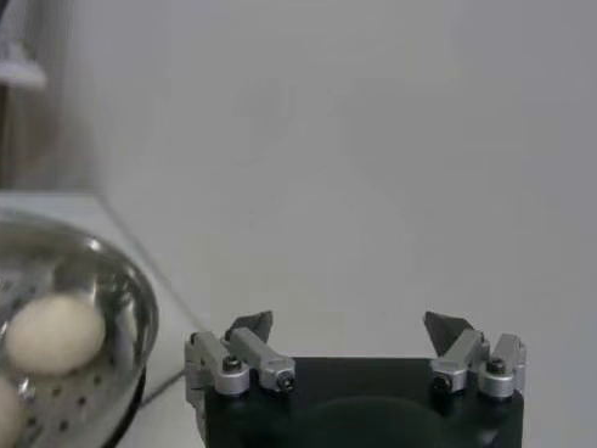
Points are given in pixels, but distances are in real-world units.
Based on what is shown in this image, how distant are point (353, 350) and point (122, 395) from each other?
0.269 metres

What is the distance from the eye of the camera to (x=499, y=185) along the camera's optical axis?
353mm

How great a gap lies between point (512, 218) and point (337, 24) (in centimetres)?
29.6

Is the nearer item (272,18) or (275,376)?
(275,376)

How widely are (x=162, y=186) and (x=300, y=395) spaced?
26.49 inches

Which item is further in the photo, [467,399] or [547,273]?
[547,273]

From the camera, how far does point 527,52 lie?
328 mm

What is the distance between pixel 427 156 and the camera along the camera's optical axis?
0.400m

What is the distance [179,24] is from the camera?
0.686 metres

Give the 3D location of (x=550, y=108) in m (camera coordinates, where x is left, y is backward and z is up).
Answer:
(-0.214, -0.319, 0.098)

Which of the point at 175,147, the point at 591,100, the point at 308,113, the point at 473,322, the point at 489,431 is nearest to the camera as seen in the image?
the point at 489,431

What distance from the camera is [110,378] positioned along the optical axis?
0.367m

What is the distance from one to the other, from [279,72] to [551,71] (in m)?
0.332

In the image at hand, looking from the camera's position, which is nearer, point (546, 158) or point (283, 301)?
point (546, 158)

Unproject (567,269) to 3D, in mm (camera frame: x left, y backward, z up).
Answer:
(-229, -319, -39)

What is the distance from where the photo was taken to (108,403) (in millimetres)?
285

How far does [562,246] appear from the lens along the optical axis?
1.050ft

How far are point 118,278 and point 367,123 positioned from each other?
0.308 metres

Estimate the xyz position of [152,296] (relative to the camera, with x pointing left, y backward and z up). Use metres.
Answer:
(0.138, -0.392, -0.069)

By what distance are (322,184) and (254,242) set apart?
0.153 m

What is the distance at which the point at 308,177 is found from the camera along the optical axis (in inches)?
20.19

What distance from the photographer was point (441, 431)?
115mm

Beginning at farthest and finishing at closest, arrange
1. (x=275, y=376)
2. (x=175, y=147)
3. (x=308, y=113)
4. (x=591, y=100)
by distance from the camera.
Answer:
(x=175, y=147), (x=308, y=113), (x=591, y=100), (x=275, y=376)
